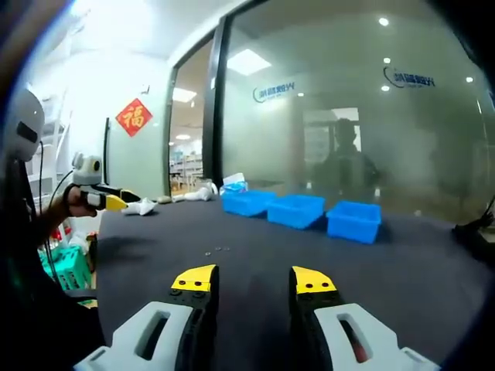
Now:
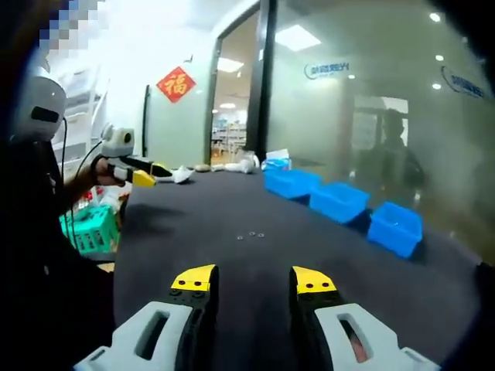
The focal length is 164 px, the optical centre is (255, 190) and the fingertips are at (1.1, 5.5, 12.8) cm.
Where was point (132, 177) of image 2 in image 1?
[105, 201]
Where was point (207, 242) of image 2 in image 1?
[179, 261]
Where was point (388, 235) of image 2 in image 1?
[348, 227]
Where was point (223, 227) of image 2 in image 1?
[192, 247]
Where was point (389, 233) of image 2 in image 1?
[348, 225]
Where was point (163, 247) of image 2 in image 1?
[140, 271]
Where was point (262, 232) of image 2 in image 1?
[228, 246]
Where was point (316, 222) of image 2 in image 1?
[277, 232]
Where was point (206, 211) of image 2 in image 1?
[173, 236]
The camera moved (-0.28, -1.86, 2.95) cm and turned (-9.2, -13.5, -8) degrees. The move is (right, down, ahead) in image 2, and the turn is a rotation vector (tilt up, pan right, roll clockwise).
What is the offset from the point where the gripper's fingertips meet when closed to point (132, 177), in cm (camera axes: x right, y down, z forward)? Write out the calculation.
Same point in image 1: (105, 201)
Lens distortion: too large to triangulate
Depth by eye ≈ 23.6 cm
Right of the camera ≈ -22.2 cm
Down from the camera ≈ -2.4 cm
Offset = (right, down, depth) - fingertips = (-22.2, -2.4, 23.6) - (1.1, 5.5, 12.8) = (-23.3, -7.9, 10.8) cm
Is that point where the fingertips would close? no
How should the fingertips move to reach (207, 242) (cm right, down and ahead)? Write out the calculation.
Same point in image 1: (179, 261)
Lens distortion: too large to triangulate
Depth by eye ≈ 24.2 cm
Right of the camera ≈ -7.5 cm
Down from the camera ≈ 8.1 cm
Offset = (right, down, depth) - fingertips = (-7.5, 8.1, 24.2) - (1.1, 5.5, 12.8) = (-8.6, 2.6, 11.4) cm
Is that point where the fingertips would close? no
